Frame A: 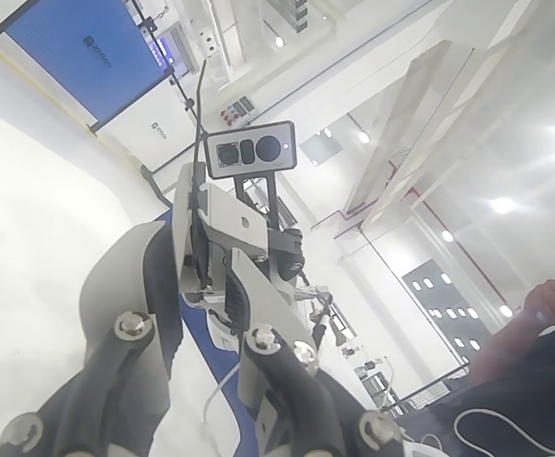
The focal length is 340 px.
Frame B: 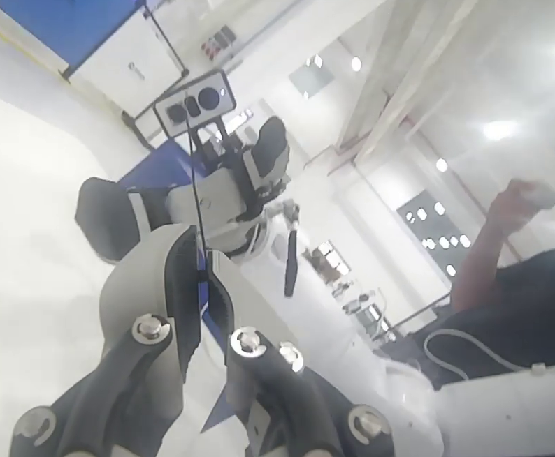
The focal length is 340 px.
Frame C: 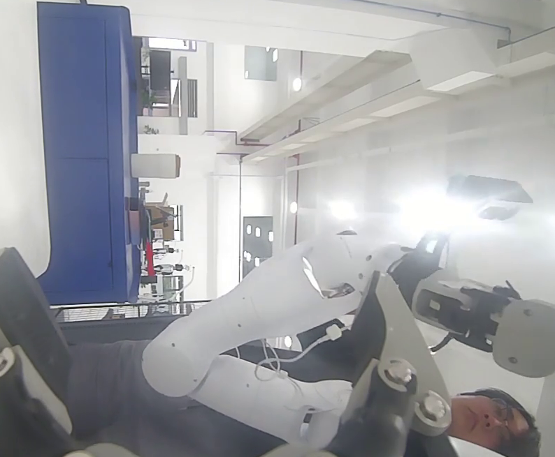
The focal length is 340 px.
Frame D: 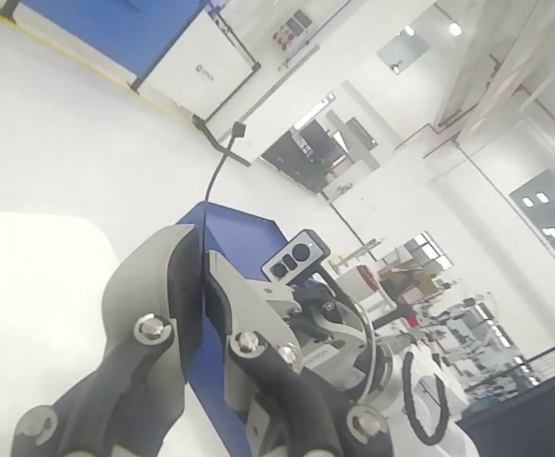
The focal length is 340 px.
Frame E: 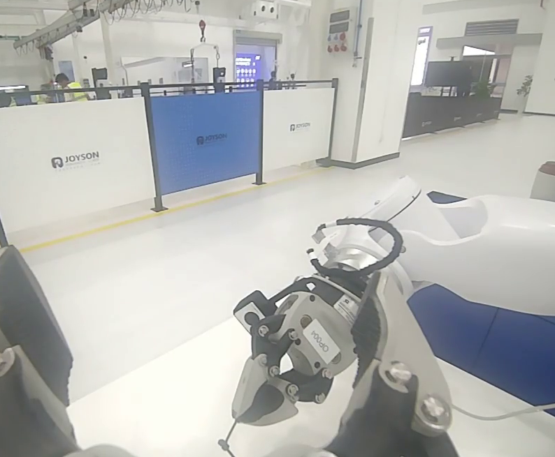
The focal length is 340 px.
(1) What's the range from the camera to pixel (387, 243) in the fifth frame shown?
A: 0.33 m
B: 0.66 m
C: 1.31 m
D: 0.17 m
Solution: A
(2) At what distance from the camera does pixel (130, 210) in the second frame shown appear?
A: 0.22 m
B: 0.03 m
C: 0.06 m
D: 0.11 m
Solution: A
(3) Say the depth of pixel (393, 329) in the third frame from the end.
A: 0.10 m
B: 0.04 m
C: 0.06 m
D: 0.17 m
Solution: A
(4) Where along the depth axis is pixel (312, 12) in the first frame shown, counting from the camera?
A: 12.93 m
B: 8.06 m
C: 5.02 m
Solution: C
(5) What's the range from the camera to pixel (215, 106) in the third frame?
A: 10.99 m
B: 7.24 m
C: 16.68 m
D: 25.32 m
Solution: B
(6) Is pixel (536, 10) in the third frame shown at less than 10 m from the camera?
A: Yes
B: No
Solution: A
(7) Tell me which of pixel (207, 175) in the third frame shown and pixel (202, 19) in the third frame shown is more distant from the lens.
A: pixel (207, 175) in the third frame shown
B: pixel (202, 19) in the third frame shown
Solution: A
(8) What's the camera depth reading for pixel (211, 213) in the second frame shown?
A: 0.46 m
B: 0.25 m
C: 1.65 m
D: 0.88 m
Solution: B
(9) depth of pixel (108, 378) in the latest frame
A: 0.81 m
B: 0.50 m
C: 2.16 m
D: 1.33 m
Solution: D
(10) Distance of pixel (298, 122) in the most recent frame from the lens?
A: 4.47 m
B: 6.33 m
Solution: A
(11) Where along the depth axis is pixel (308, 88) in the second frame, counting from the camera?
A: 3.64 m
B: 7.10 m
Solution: B
